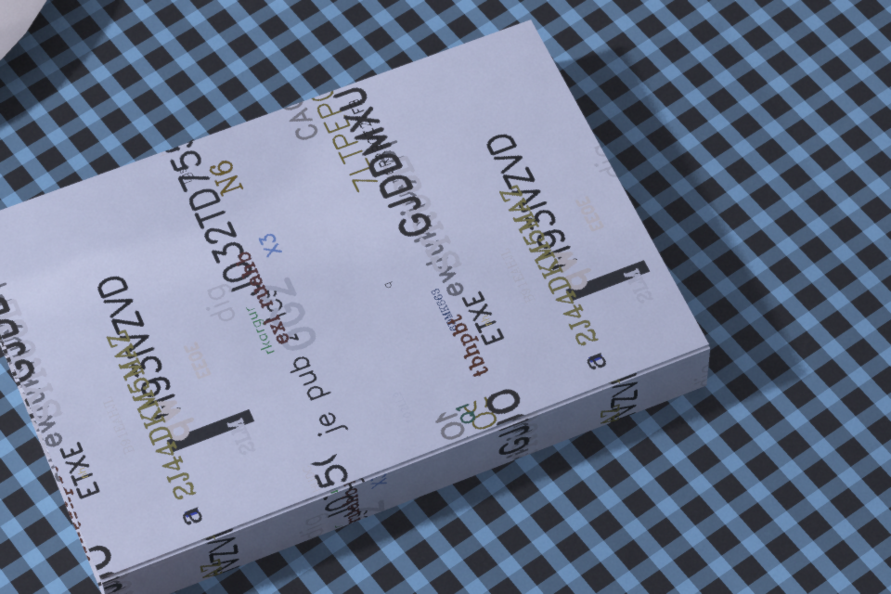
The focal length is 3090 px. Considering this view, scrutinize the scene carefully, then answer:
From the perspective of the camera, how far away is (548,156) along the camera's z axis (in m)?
0.944

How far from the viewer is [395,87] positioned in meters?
0.959

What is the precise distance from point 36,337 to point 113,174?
0.199 ft

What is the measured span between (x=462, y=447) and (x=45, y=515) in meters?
0.125

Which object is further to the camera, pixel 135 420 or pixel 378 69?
pixel 378 69

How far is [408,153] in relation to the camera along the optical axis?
946mm

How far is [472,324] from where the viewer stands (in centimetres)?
91.4

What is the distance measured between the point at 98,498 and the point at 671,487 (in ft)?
0.550

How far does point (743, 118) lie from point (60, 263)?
22.1 cm

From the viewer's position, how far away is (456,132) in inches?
37.38

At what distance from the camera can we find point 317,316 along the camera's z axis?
3.005ft

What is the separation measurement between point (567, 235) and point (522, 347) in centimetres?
4.1

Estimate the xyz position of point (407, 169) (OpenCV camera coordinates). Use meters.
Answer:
(-0.011, -0.039, 0.943)

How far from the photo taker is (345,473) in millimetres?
888

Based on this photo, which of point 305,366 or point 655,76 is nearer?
point 305,366

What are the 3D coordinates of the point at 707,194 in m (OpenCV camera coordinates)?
(0.082, -0.032, 0.963)

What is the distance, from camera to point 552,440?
3.003 feet

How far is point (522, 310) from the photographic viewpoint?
91.6cm

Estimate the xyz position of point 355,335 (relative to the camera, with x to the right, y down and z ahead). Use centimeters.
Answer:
(-2.7, 1.1, 91.2)

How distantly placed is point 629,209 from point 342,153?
9.0cm
